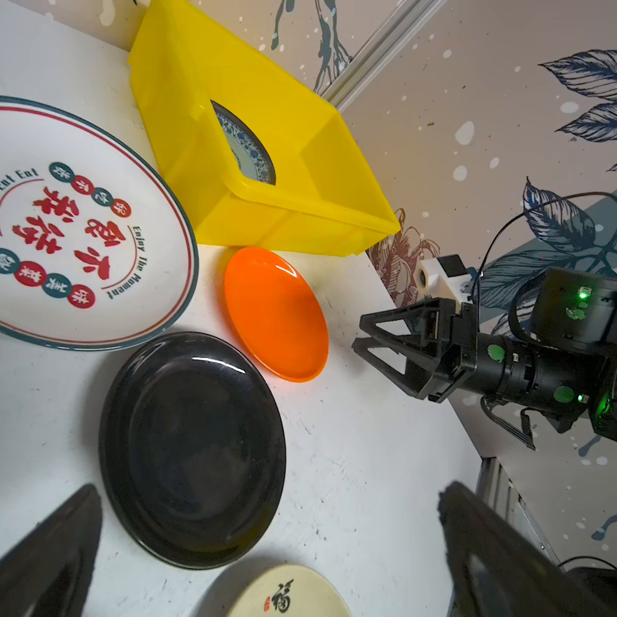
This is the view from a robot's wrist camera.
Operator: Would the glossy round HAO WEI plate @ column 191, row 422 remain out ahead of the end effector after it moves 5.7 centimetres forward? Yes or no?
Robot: Yes.
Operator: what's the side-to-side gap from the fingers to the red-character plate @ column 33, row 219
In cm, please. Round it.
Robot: left by 17
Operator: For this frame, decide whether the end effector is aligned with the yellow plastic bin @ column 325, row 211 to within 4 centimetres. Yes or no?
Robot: No.
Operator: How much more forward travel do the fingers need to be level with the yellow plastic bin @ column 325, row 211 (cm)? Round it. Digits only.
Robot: 33
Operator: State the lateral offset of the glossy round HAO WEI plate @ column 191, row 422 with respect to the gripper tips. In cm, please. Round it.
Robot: left by 6
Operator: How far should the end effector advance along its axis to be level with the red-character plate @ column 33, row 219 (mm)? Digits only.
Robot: 187
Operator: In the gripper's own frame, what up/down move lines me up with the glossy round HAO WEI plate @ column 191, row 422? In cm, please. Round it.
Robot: down by 11
